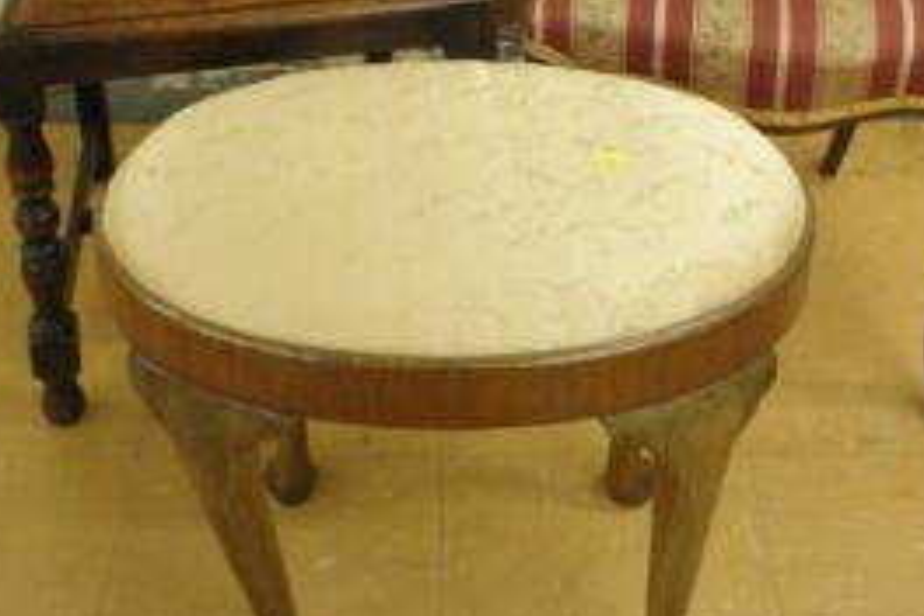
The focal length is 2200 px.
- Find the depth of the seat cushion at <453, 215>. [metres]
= 1.72
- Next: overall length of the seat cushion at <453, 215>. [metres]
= 0.55
